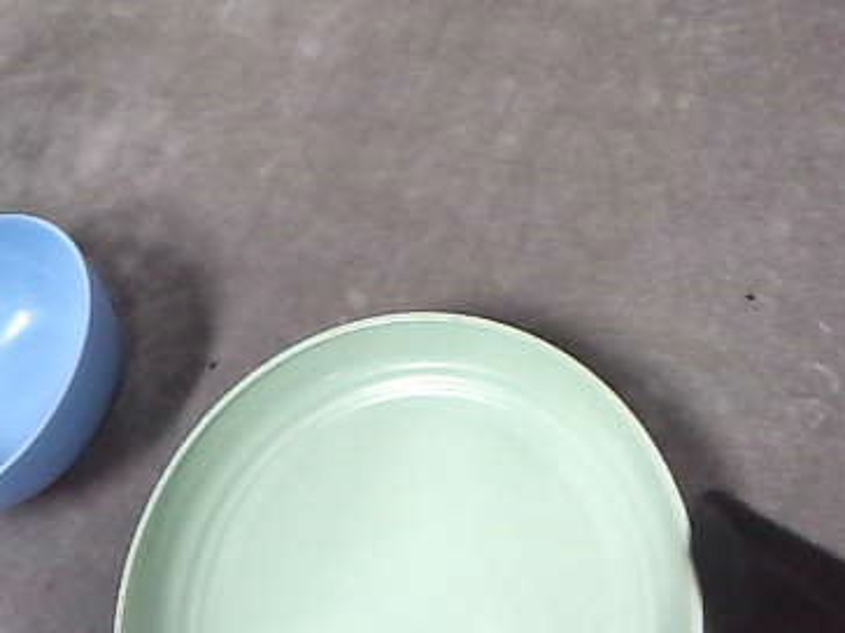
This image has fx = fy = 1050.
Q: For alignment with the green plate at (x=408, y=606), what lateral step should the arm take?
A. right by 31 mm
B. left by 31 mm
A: A. right by 31 mm
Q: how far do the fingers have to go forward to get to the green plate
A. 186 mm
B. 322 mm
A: A. 186 mm
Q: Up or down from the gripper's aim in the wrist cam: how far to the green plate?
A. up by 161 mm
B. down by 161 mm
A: B. down by 161 mm
